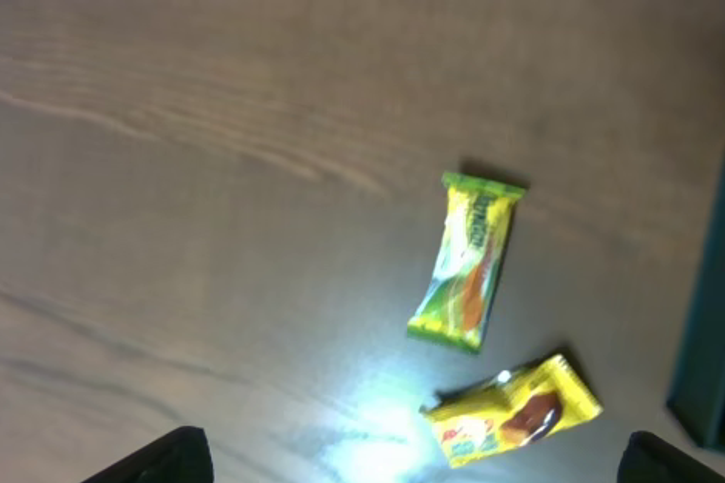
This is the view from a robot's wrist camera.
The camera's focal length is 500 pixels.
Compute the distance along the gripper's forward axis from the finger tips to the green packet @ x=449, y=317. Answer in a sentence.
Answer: The remaining forward travel before the fingers are even with the green packet @ x=449, y=317 is 0.236 m.
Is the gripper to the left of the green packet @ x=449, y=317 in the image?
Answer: yes
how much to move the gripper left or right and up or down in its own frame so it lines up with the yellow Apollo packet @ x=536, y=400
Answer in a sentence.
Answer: The sideways and vertical offset from the gripper's axis to the yellow Apollo packet @ x=536, y=400 is 0.085 m right and 0.152 m down.
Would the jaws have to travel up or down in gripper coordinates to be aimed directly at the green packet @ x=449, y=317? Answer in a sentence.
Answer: To aim directly at the green packet @ x=449, y=317, the end effector must shift, in its own frame, down.
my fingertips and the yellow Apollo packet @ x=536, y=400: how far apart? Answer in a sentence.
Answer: Distance from the claw tips to the yellow Apollo packet @ x=536, y=400 is estimated at 0.265 m.
